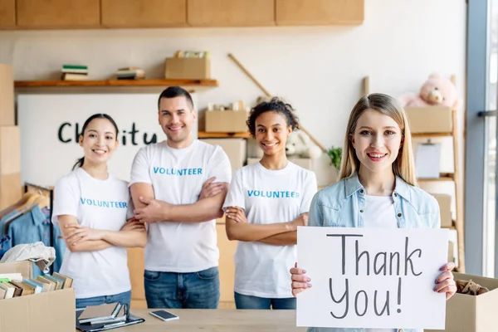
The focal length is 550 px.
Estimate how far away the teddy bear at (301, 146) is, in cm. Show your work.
Edge pixels: (286, 149), (321, 149)
Physical size ≈ 26.9 cm
Size in pixels = 321 - 286 = 35 px
Depth = focal length × physical size / size in pixels = 550 × 26.9 / 35 = 422.7 cm
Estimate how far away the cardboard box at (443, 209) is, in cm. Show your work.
Edge pixels: (440, 193), (450, 228)
Physical size ≈ 24.5 cm
Size in pixels = √((450 - 440)² + (228 - 193)²) = 36 px
Depth = focal length × physical size / size in pixels = 550 × 24.5 / 36 = 374.3 cm
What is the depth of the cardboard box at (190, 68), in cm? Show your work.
Edge pixels: (165, 68), (210, 69)
Physical size ≈ 34.9 cm
Size in pixels = √((210 - 165)² + (69 - 68)²) = 45 px
Depth = focal length × physical size / size in pixels = 550 × 34.9 / 45 = 426.6 cm
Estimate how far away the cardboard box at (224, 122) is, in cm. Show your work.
Edge pixels: (204, 118), (247, 118)
Physical size ≈ 32.8 cm
Size in pixels = 247 - 204 = 43 px
Depth = focal length × physical size / size in pixels = 550 × 32.8 / 43 = 419.5 cm
